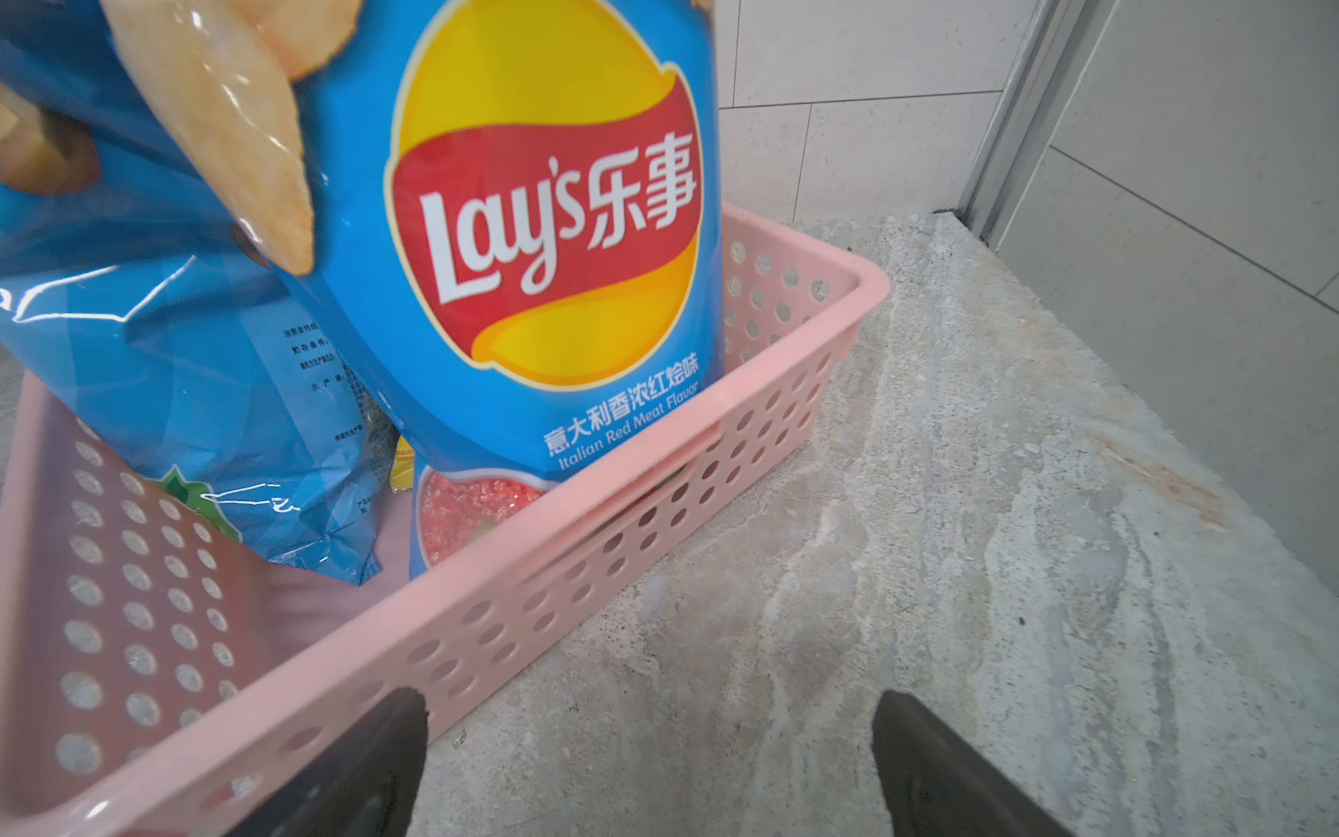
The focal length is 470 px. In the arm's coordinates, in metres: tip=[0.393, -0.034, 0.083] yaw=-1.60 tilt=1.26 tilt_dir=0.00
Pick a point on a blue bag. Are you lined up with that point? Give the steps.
Blue bag: at (551, 240)
Spot straight below the gripper: (666, 797)
Gap right in the picture ~ -0.021 m
Gap up in the picture ~ 0.077 m
Picture right, in the arm's axes = (cos(yaw), sin(yaw)) = (cos(-1.60), sin(-1.60)) = (-0.029, -1.000)
Picture up, in the arm's axes = (-sin(yaw), cos(yaw)) = (1.000, -0.029)
Move = gap right * picture right + gap up * picture up = -0.021 * (-0.029, -1.000) + 0.077 * (1.000, -0.029) = (0.078, 0.019) m
New position = tip + move = (0.393, -0.034) + (0.078, 0.019) = (0.471, -0.015) m
Length of the move = sqrt(0.078**2 + 0.019**2) = 0.080 m
Lined up (within 0.02 m)? 0.080 >= 0.02, so no
